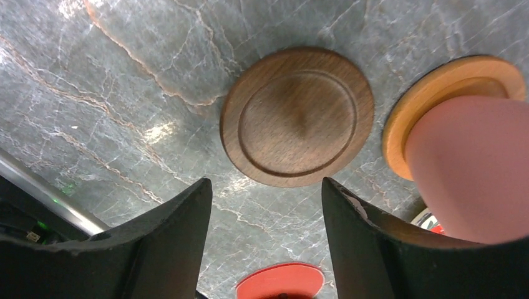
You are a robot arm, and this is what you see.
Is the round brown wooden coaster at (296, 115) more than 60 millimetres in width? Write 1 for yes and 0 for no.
1
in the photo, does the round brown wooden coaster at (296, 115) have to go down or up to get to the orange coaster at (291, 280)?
down
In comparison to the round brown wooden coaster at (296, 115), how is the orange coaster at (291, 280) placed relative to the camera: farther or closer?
farther
